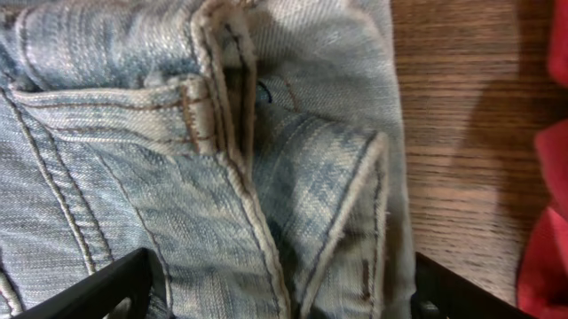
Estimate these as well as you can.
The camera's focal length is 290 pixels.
<question>Under 5.3 centimetres from my fingertips to the red garment at pixel 543,275? Answer yes or no.</question>
<answer>no</answer>
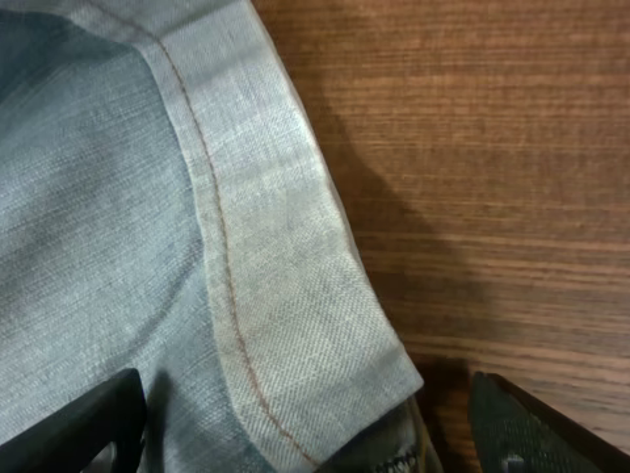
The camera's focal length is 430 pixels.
<question>Under 3 centimetres from my fingertips to the denim at pixel 126,238? Answer yes or no.</question>
<answer>no</answer>
